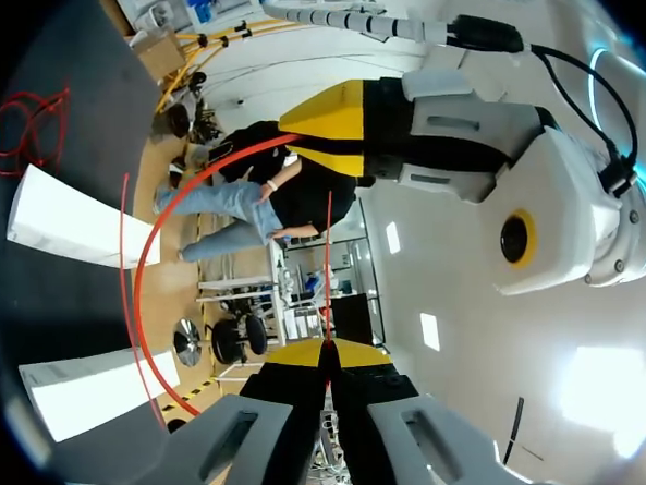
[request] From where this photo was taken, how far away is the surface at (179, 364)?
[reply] 124.4 cm
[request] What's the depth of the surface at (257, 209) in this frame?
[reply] 135.7 cm
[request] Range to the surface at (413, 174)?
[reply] 12.2 cm
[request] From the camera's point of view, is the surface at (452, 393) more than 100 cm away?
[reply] yes
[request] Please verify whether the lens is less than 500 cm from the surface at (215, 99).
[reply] yes
